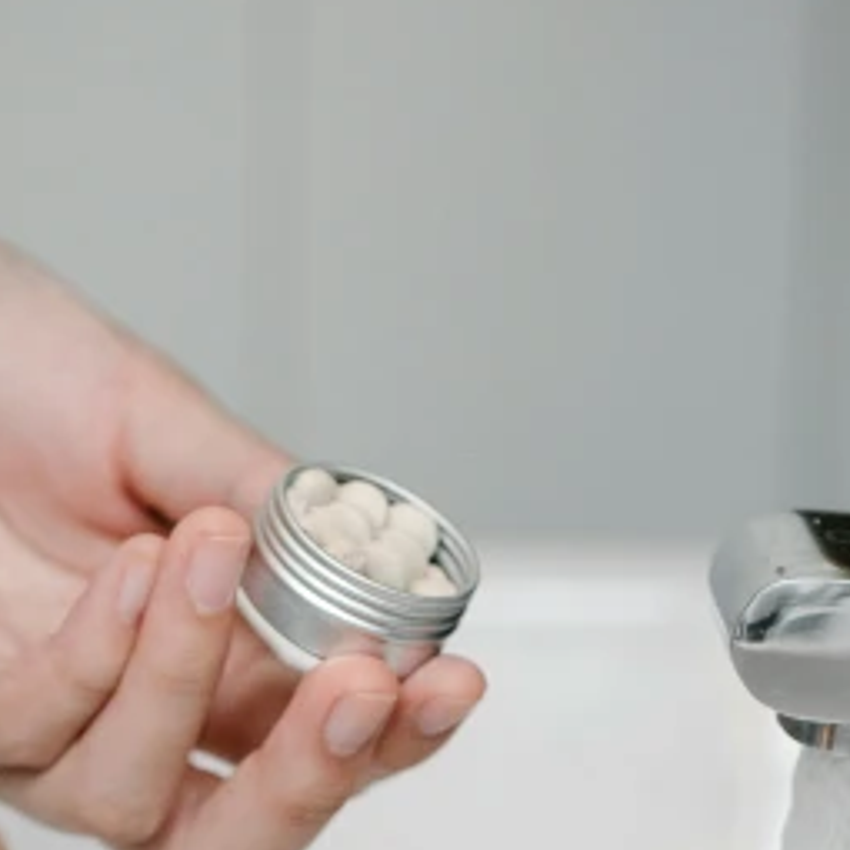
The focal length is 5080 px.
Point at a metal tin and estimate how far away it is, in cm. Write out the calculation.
Location: (348, 598)
Edge pixels: (245, 578), (468, 605)
Apparent size = sqrt((468 - 245)^2 + (605 - 578)^2) = 225 px
Physical size ≈ 3.5 cm
Distance = focal length * physical size / apparent size = 5080 * 3.5 / 225 = 79.0 cm
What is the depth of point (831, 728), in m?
0.75
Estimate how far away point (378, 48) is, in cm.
109.2
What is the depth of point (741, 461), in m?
1.15
